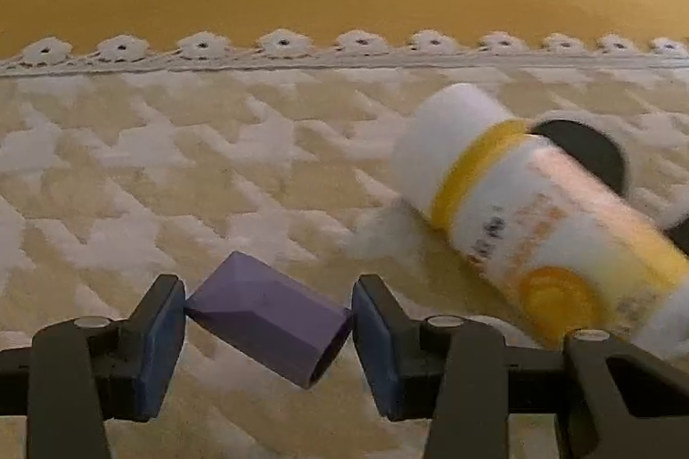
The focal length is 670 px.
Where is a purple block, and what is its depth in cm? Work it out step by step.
Position in the image: (271, 327)
Edge pixels: (205, 279), (336, 355)
Span in the image = sqrt((336 - 205)**2 + (355 - 279)**2) = 151 px
Physical span ~ 3.3 cm
Distance = focal length * physical span / span in the image = 670 * 3.3 / 151 = 14.6 cm
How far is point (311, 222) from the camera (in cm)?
21.8
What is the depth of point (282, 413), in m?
0.169
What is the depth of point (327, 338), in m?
0.132
